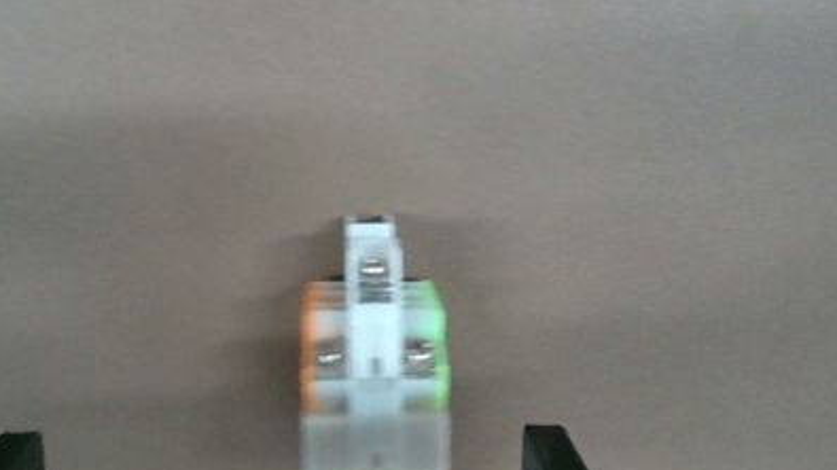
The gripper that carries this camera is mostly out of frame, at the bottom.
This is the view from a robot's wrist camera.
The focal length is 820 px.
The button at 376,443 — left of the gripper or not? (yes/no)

no

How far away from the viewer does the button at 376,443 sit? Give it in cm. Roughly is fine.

The range from the camera to the button at 376,443 is 17cm.

